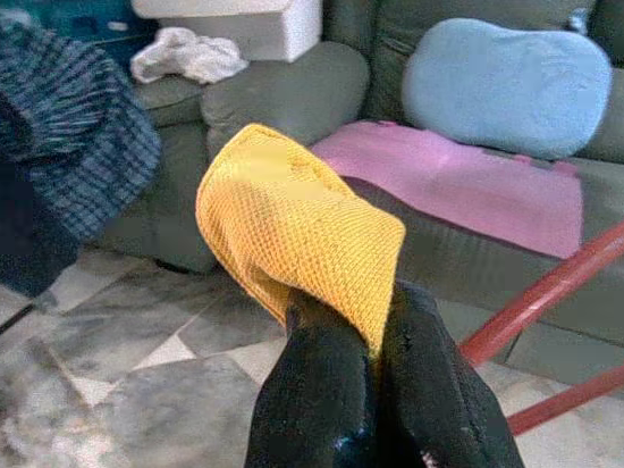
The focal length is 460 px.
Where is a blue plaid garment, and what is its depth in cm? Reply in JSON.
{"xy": [44, 93], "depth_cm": 70.4}
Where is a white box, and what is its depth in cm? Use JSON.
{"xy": [269, 28], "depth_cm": 97.6}
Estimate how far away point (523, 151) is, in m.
1.08
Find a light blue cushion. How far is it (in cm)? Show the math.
Pixel: (519, 91)
Endpoints: (407, 66), (606, 105)
Size in the image = √((606 − 407)² + (105 − 66)²) = 203 px
True size ≈ 46.3 cm
Distance from the camera = focal length × true size / size in the image = 460 × 46.3 / 203 = 104.9 cm
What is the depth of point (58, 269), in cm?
70.0
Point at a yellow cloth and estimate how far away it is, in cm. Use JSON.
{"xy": [284, 224], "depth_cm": 8.6}
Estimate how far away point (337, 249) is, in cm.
7.9
